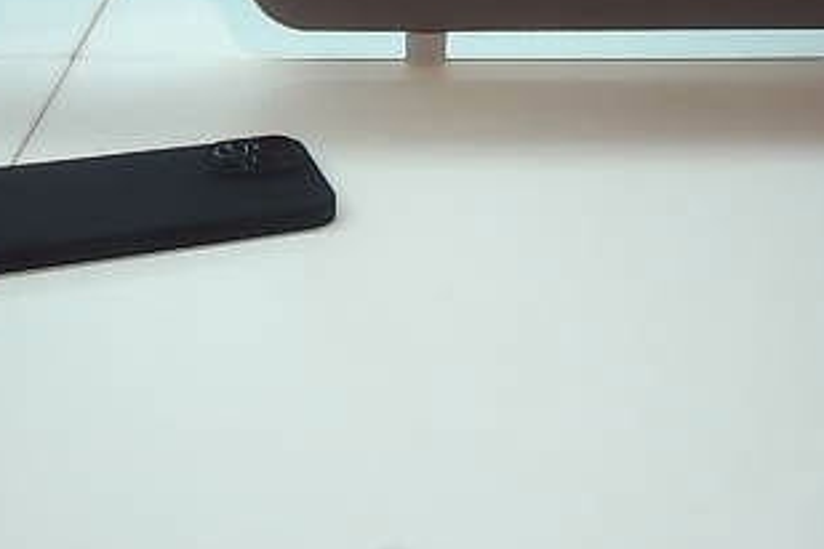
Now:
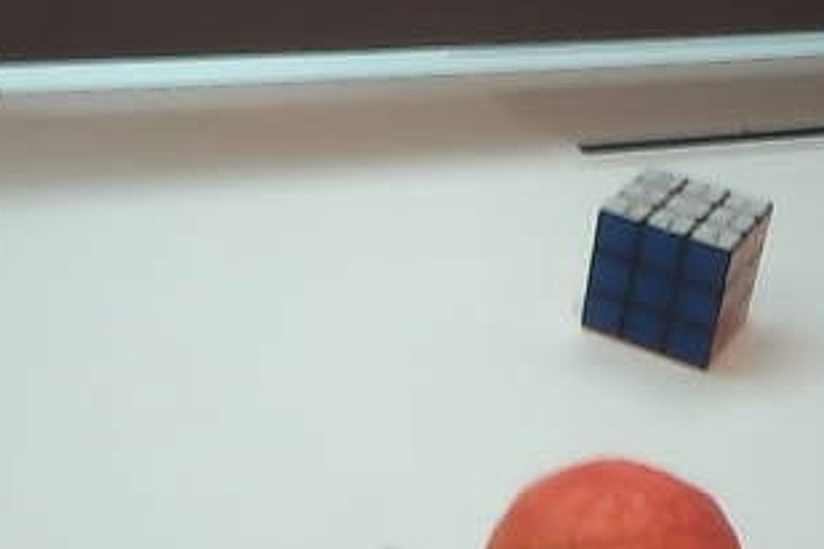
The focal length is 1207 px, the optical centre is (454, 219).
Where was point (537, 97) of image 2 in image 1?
out of view
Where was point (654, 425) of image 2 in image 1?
out of view
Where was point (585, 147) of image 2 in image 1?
out of view
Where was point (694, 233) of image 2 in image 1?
out of view
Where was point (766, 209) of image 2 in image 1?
out of view
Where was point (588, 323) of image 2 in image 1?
out of view
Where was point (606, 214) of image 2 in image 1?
out of view
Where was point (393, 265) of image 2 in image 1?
out of view
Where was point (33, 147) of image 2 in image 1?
[481, 109]
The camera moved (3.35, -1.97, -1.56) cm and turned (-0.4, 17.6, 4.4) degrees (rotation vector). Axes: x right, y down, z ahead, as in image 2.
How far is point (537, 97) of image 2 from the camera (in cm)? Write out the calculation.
Same point in image 1: out of view, so can't triangulate
Depth ~ 76.8 cm
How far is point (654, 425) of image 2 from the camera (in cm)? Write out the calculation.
Same point in image 1: out of view, so can't triangulate
Depth ~ 45.9 cm
